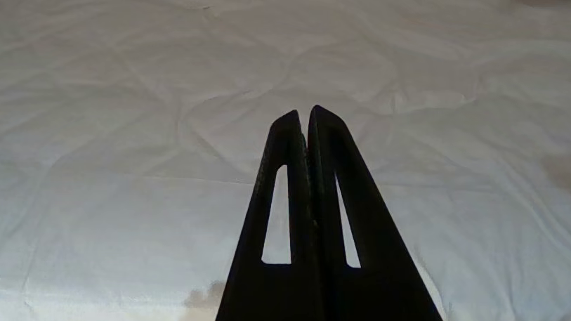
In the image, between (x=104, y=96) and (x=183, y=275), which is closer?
(x=183, y=275)

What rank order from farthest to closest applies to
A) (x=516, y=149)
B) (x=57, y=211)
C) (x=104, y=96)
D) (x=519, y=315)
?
1. (x=104, y=96)
2. (x=516, y=149)
3. (x=57, y=211)
4. (x=519, y=315)

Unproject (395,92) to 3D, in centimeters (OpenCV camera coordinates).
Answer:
(16.2, -10.1, 68.1)

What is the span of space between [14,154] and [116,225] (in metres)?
0.19

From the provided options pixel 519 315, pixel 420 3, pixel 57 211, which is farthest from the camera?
pixel 420 3

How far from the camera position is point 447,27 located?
2.630ft

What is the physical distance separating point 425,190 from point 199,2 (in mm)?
573

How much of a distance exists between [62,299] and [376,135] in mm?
423

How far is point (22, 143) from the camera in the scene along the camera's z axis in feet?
1.96

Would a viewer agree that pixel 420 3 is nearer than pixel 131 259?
No

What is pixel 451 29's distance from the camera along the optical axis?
2.618 feet

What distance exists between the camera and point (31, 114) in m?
0.64

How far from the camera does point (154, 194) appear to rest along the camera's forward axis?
0.55 meters

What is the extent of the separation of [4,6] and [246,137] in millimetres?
605

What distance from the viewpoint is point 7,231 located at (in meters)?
0.51

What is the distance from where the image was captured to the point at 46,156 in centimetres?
58.4

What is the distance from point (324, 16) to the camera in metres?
0.83

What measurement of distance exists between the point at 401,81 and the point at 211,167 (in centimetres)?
32.4

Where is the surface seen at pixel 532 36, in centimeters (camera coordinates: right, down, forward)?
(41.5, -21.0, 77.9)

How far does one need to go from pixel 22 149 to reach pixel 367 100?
0.48 metres

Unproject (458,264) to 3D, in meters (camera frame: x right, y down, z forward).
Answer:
(0.180, 0.108, 0.490)

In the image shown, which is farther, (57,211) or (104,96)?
(104,96)

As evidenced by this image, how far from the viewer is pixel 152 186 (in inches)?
21.71
